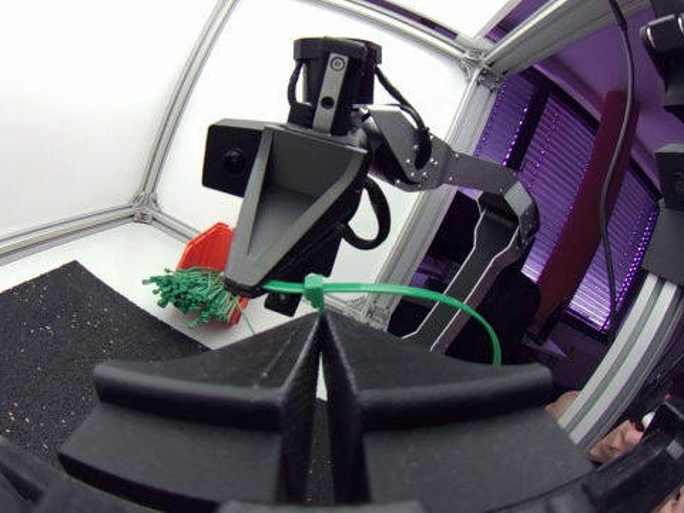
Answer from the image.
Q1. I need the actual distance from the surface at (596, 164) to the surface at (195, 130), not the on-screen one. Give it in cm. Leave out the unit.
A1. 265

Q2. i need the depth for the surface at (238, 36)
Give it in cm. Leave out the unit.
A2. 69

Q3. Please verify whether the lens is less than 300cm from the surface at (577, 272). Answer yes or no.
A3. yes

